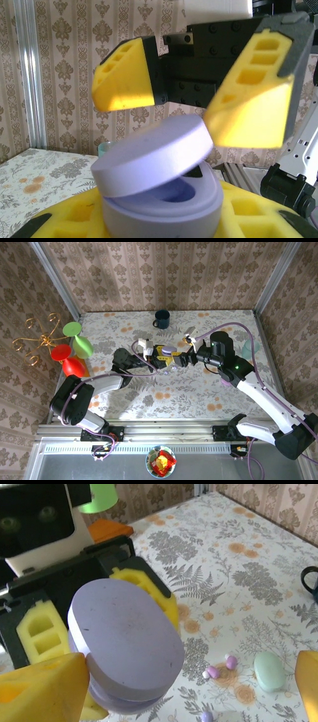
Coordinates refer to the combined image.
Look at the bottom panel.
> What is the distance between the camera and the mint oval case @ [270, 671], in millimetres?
The distance between the lens and the mint oval case @ [270, 671] is 372 millimetres.
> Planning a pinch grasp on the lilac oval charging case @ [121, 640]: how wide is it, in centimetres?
The lilac oval charging case @ [121, 640] is roughly 3.9 centimetres across.
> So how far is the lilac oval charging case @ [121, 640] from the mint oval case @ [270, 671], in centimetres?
The real-world distance between the lilac oval charging case @ [121, 640] and the mint oval case @ [270, 671] is approximately 33.7 centimetres.
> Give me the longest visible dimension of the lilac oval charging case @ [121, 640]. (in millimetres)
At its longest, the lilac oval charging case @ [121, 640] measures roughly 59 millimetres.
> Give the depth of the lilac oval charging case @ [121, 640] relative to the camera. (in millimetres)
Seen from the camera, the lilac oval charging case @ [121, 640] lies at a depth of 97 millimetres.
